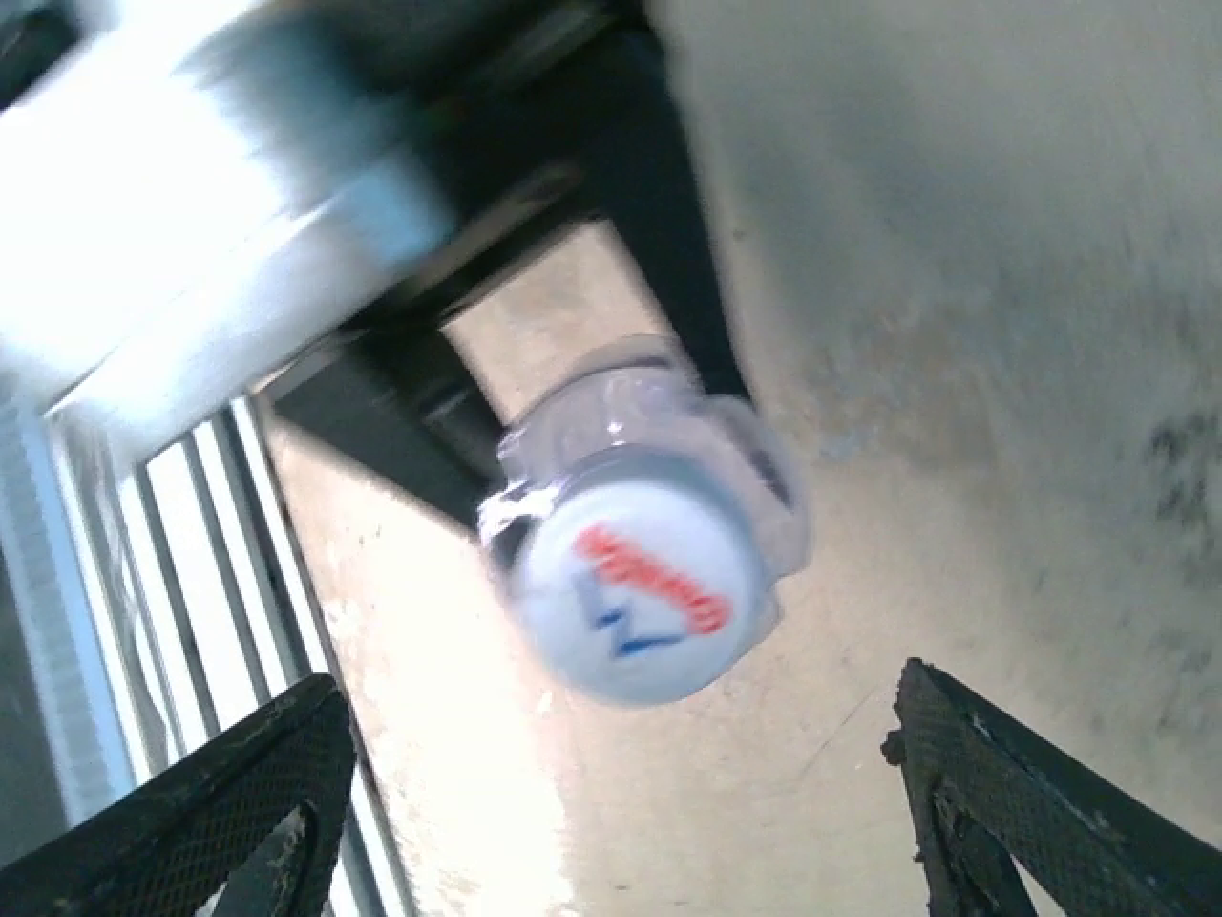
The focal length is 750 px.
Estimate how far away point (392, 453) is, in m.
0.134
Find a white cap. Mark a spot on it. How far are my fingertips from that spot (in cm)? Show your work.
Where the fingertips would meet: at (622, 709), depth ~ 9.6 cm
White cap: at (638, 583), depth ~ 9.5 cm
Forward = object depth - fingertip depth = 9.5 - 9.6 = -0.1 cm
Right of the fingertips ~ 0.2 cm
Down from the fingertips ~ -1.6 cm
Total distance = sqrt(forward**2 + right**2 + down**2) = sqrt((-0.1)**2 + 0.2**2 + (-1.6)**2) = 1.6 cm
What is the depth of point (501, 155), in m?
0.118
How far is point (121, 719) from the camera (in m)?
0.366
